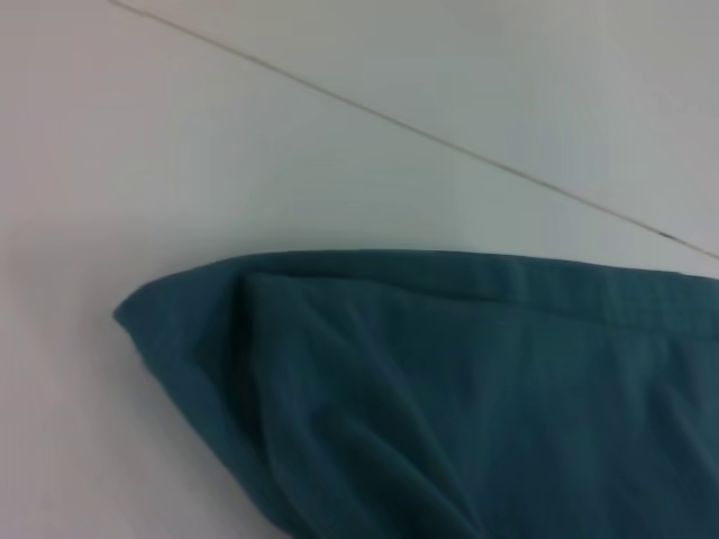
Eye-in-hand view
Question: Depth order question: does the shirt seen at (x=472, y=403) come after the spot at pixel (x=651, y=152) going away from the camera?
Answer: no

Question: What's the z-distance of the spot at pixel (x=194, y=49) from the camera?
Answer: 27.0 cm

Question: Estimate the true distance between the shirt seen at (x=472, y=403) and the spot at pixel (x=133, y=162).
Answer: 15.3 cm

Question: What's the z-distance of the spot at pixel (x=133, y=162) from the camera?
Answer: 23.0 cm

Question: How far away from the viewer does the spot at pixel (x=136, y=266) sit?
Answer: 21.3 cm

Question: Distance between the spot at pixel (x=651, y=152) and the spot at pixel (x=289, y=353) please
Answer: 35.5 cm

